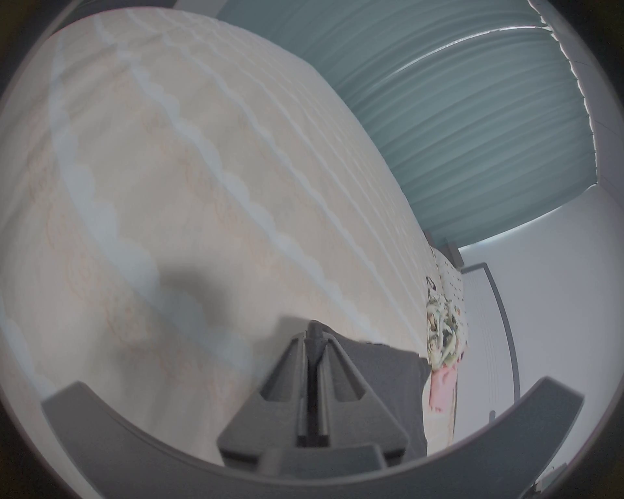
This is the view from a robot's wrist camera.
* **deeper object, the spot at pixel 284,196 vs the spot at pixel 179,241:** the spot at pixel 284,196
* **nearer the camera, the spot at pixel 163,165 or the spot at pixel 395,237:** the spot at pixel 163,165
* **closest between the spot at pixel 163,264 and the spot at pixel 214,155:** the spot at pixel 163,264
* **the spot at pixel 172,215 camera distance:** 7.0 cm
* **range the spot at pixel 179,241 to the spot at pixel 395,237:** 40.3 cm
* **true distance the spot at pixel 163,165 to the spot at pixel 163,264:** 5.7 cm
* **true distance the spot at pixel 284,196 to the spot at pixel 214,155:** 6.2 cm
